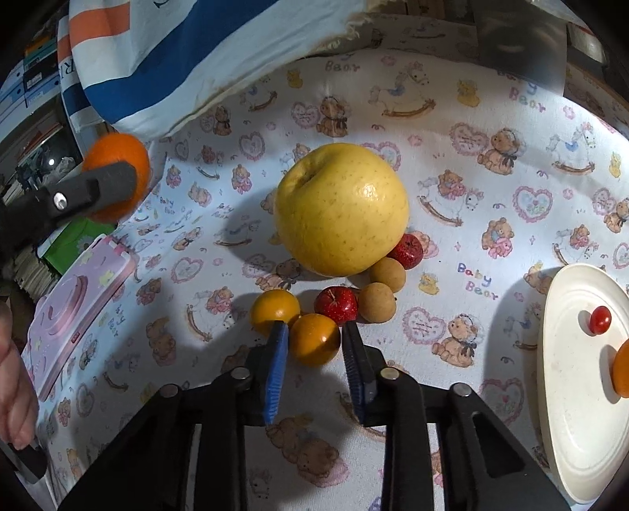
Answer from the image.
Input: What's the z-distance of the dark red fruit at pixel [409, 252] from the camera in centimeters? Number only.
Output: 15.3
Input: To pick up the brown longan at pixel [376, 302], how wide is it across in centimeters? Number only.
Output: 2.2
